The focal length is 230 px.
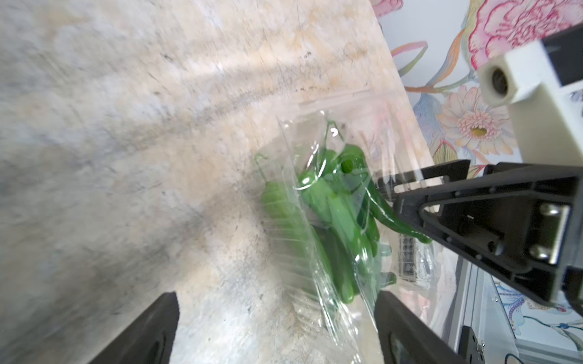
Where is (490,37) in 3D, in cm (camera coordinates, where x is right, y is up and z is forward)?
(31.7, 21.7, 38.5)

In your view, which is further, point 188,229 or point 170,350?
point 188,229

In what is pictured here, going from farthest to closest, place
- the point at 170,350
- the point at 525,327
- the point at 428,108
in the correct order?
the point at 525,327, the point at 428,108, the point at 170,350

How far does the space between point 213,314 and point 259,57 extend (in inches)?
7.32

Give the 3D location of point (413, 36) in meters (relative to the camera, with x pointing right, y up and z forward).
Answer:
(0.225, 0.254, 0.439)

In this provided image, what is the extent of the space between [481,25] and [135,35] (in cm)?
49.4

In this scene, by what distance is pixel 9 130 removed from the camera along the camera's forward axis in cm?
9.3

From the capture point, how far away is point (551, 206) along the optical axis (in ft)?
0.399

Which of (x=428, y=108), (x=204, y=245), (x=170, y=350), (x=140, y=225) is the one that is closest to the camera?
(x=170, y=350)

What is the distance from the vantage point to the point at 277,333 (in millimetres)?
165

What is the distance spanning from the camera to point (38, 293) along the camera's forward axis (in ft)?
0.301

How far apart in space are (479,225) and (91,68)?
0.241 metres

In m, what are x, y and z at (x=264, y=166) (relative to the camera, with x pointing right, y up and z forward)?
(-0.022, 0.012, 0.180)

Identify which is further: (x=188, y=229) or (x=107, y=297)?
(x=188, y=229)

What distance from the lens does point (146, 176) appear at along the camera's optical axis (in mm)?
125

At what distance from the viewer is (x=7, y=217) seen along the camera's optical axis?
0.292 feet

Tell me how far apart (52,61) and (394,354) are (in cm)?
19.2

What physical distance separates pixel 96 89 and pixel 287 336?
0.618 feet

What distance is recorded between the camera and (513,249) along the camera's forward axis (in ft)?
0.443

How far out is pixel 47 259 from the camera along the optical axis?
0.312ft

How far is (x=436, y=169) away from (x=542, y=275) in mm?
103

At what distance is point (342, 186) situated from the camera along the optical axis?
16.4cm

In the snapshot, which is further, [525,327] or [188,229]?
[525,327]
